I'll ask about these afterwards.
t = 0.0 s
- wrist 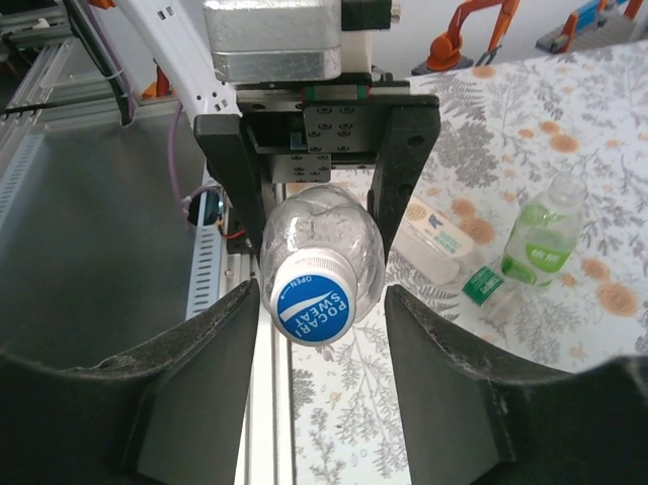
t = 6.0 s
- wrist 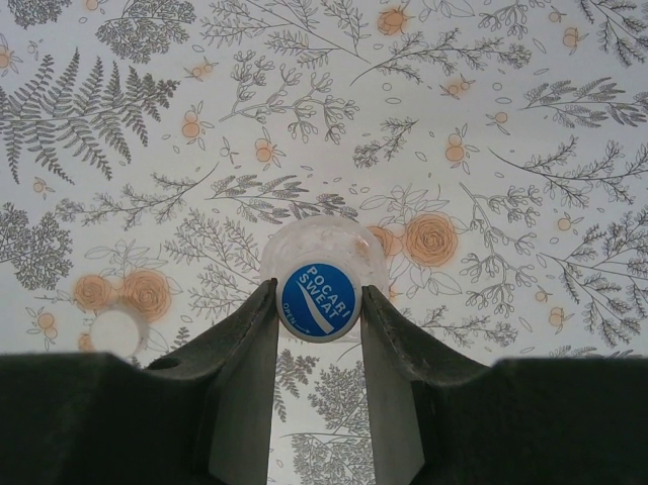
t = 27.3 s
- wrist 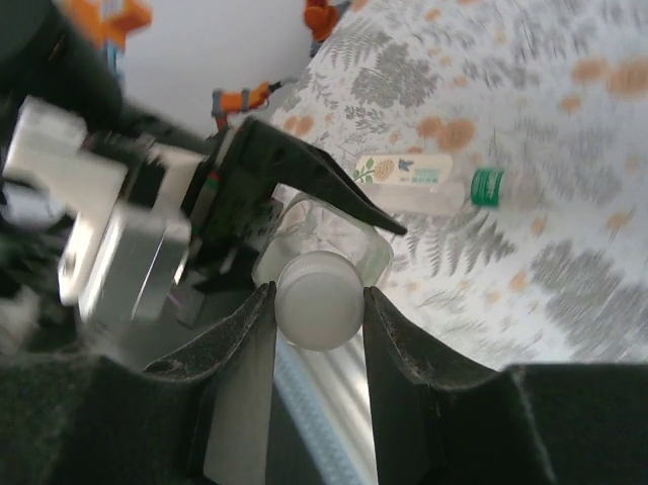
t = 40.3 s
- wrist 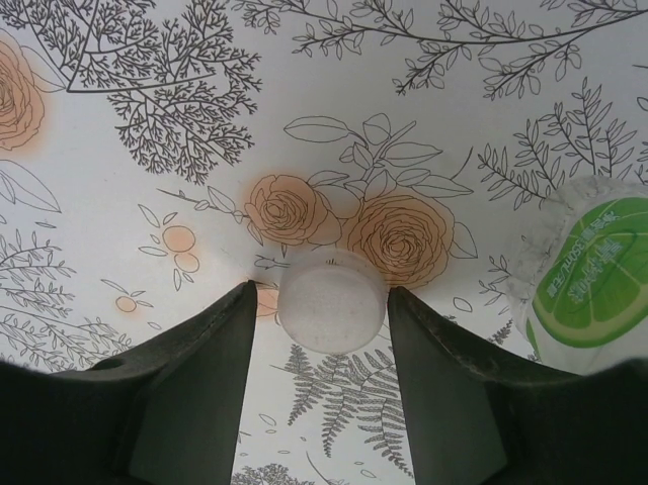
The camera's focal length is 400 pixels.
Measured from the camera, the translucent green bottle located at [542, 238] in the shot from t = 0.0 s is 0.389 meters away.
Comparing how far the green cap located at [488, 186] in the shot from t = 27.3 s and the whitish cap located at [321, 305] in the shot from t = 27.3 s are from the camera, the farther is the green cap.
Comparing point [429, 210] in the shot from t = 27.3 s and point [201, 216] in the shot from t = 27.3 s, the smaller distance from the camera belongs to point [201, 216] in the shot from t = 27.3 s.
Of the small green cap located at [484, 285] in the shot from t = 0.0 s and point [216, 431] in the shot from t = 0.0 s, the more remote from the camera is the small green cap located at [484, 285] in the shot from t = 0.0 s.
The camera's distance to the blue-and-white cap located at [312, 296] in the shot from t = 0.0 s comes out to 0.130 meters.
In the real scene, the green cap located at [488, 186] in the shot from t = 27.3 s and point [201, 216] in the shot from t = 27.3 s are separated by 0.297 meters, point to point.
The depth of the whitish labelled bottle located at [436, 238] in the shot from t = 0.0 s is 0.456 meters.
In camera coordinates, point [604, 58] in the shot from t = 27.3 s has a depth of 0.393 meters.
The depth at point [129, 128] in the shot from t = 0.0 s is 0.756 meters.
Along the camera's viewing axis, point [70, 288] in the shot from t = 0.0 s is 0.556 meters out.
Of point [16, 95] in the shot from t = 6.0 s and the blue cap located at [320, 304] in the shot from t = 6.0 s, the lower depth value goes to the blue cap located at [320, 304] in the shot from t = 6.0 s.
